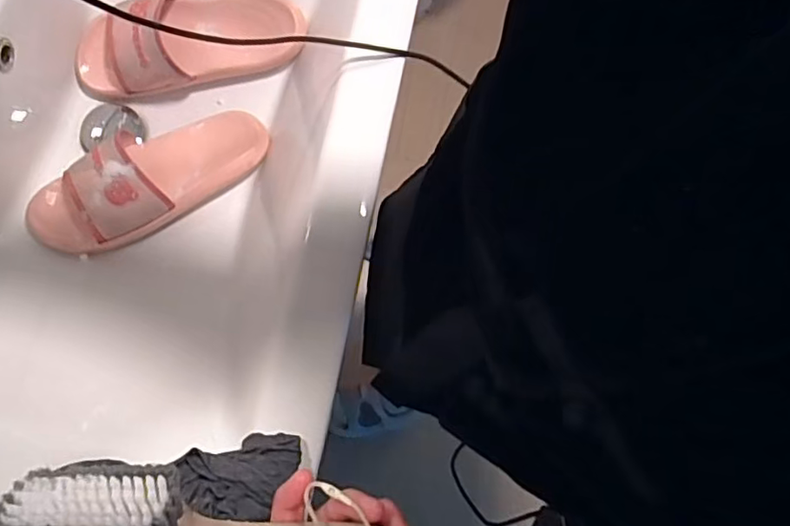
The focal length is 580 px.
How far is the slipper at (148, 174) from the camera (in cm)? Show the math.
Edge pixels: (34, 239), (252, 115)
Real span across the line of sight ≈ 25.9 cm
Span in pixels = sqrt((252 - 34)^2 + (239 - 115)^2) = 251 px
Distance from the camera = focal length * real span / span in pixels = 580 * 25.9 / 251 = 59.8 cm
